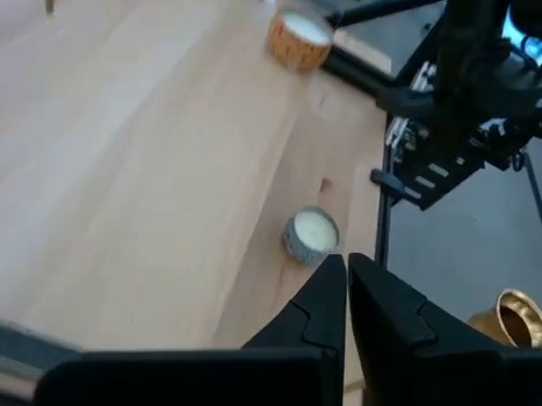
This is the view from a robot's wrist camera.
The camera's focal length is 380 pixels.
- If this photo were printed across a two-page spread, which page would the gold cup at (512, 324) be on, right or left?
- right
- Measuring sideways from the gold cup, which edge of the frame, right or left, could a ruler reach in the shortest distance?
- right
